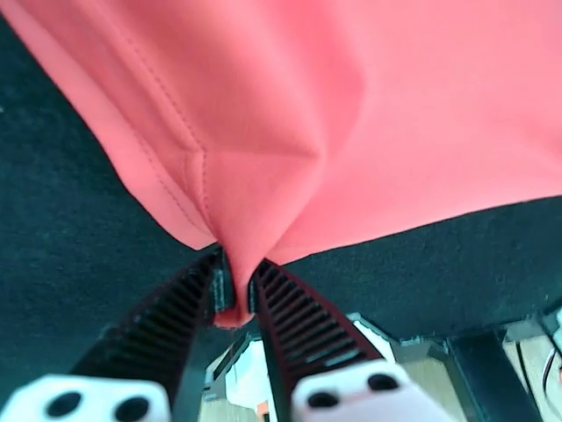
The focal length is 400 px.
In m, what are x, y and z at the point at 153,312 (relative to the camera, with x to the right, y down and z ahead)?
(-0.028, 0.025, 0.094)

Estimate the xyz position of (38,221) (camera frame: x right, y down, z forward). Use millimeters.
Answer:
(-86, 6, 149)

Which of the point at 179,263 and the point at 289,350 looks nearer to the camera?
the point at 289,350

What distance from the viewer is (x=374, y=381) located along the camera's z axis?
78 mm

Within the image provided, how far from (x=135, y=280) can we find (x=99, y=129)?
77 millimetres

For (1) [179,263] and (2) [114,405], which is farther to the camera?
(1) [179,263]

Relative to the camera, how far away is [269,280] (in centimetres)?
11.5

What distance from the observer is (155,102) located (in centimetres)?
11.9

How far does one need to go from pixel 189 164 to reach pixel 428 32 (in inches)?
3.50

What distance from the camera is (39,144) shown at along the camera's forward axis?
0.128 m

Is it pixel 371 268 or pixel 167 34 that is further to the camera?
pixel 371 268

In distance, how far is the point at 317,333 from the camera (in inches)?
3.61

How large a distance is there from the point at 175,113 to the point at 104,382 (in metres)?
0.077

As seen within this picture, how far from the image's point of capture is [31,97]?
11.7cm

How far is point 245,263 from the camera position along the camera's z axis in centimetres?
12.5

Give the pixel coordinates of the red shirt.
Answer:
(351,113)

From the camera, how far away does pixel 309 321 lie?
0.312 feet

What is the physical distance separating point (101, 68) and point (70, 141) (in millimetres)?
28
